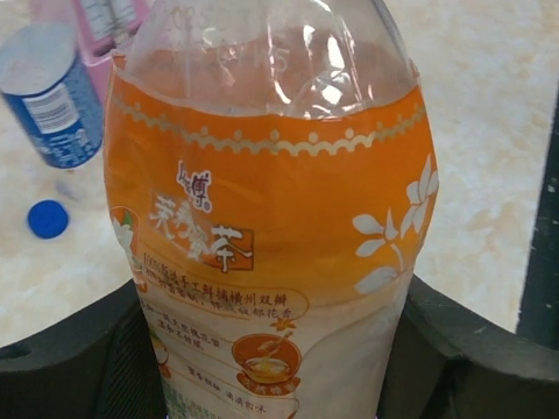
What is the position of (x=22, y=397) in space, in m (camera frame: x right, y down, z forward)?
(-0.024, 0.018, 0.048)

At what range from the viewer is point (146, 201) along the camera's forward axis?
0.082 metres

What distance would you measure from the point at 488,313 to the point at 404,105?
0.345 meters

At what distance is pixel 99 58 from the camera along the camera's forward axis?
0.410 meters

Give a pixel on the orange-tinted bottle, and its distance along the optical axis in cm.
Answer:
(267,180), 7.0 cm

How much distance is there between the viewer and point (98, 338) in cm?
8.1

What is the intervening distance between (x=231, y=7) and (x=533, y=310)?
1.280 ft

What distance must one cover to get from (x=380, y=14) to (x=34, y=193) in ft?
1.328

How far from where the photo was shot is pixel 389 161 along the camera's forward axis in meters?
0.074

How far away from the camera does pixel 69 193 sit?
0.402 m

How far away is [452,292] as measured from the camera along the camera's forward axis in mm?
386

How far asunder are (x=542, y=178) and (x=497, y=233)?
0.077m

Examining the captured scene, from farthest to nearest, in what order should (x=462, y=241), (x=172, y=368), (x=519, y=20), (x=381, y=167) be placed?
(x=519, y=20)
(x=462, y=241)
(x=172, y=368)
(x=381, y=167)

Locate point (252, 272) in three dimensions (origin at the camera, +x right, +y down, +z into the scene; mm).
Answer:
(-4, 9, 76)

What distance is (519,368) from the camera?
0.217 feet

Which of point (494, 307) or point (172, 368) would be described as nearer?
point (172, 368)

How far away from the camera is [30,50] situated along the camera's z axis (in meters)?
0.273

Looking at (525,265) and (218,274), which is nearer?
(218,274)
